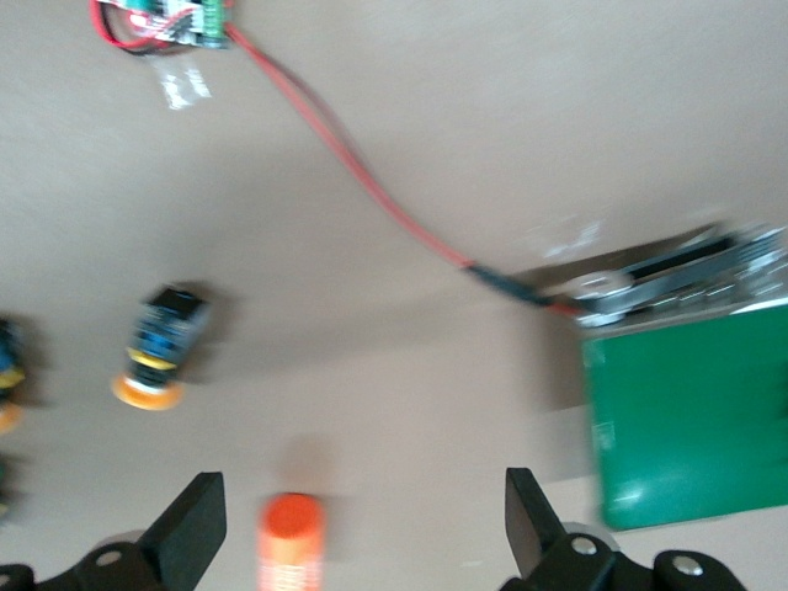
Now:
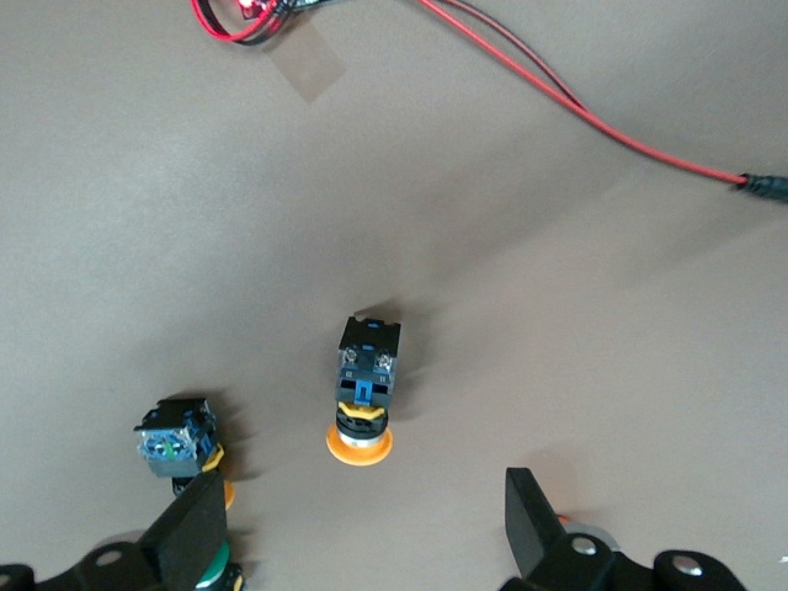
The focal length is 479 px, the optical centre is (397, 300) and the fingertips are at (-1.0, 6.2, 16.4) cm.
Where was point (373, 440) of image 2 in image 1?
[157, 389]
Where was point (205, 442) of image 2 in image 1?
[2, 360]
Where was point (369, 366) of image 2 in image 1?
[170, 326]
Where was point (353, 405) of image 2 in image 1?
[147, 355]
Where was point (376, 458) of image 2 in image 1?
[157, 406]
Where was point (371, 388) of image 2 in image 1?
[166, 344]
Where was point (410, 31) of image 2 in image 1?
[258, 88]
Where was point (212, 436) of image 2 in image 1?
[15, 358]
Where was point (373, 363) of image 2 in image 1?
[174, 325]
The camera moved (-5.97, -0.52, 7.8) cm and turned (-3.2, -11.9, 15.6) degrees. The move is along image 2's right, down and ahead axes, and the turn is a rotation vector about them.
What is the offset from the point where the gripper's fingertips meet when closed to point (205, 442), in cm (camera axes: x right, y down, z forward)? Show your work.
Same point in image 1: (2, 360)
Lens distortion: small
With the camera's turn undone = (2, 360) rotated by (3.2, 11.9, -15.6) degrees = (170, 405)
Shift in y = 405 - 442 = -37 px
Pixels from centre = 405 - 300 = 105 px
Depth = (focal length * move down - pixels from centre * move ahead) / shift = (479 * (-0.52) - 105 * 7.8) / (-37) = (-249.08 - 819) / (-37) = -1068.08 / (-37) = 28.9 cm
Right of the camera = (x - centre x) * depth / focal length = (205 - 397) * 28.9 / 479 = -11.6 cm
Down from the camera = (y - centre y) * depth / focal length = (442 - 300) * 28.9 / 479 = 8.6 cm
From the fingertips = (right, down, depth) - fingertips = (-11.6, 8.6, 28.9) - (-1.0, 6.2, 16.4) = (-10.6, 2.4, 12.5) cm
If I closed now, would that point be between the fingertips? no
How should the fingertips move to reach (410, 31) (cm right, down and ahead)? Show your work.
Same point in image 1: (258, 88)
Lens distortion: small
With the camera's turn undone = (258, 88) rotated by (3.2, 11.9, -15.6) degrees = (305, 98)
Shift in x = 305 - 410 = -105 px
Pixels from centre = 305 - 397 = -92 px
Depth = (focal length * move right - pixels from centre * move ahead) / shift = (479 * (-5.97) - (-92) * 7.8) / (-105) = (-2859.63 - (-717.6)) / (-105) = -2142.03 / (-105) = 20.4 cm
Right of the camera ~ 0.5 cm
Down from the camera ~ -11.6 cm
From the fingertips = (right, down, depth) - fingertips = (0.5, -11.6, 20.4) - (-1.0, 6.2, 16.4) = (1.5, -17.8, 4.0) cm
If I closed now, would that point be between the fingertips? no
